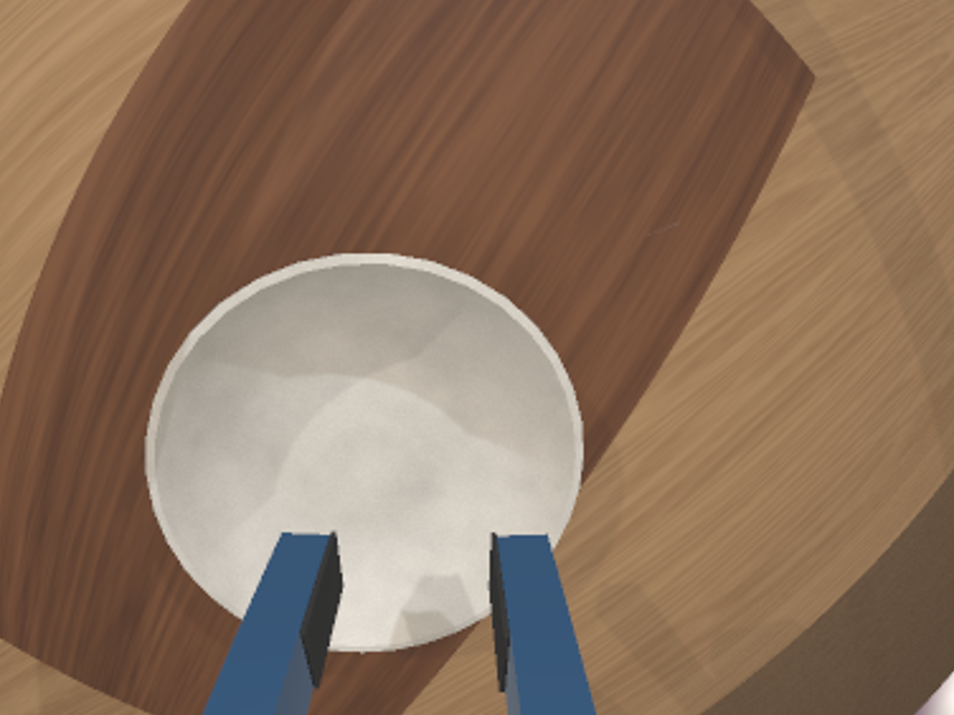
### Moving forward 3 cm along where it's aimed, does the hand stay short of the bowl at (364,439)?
Yes

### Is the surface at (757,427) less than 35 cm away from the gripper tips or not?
Yes

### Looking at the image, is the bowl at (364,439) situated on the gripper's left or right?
Left

